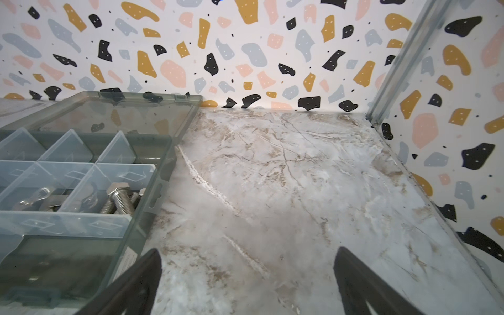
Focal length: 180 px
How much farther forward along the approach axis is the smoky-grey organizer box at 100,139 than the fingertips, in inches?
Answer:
I'd say 7.6 in.
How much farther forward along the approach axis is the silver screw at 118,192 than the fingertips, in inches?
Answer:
I'd say 4.4 in.
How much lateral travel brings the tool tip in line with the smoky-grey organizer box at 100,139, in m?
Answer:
Best guess: 0.233 m left.
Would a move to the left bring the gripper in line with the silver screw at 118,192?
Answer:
Yes.
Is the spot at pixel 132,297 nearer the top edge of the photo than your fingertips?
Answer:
No.
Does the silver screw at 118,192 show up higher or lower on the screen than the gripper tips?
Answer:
In the picture, the silver screw at 118,192 appears higher than the gripper tips.
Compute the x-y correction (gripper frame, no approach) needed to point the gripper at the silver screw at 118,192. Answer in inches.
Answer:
The gripper should go 6.3 in left and 1.8 in down.
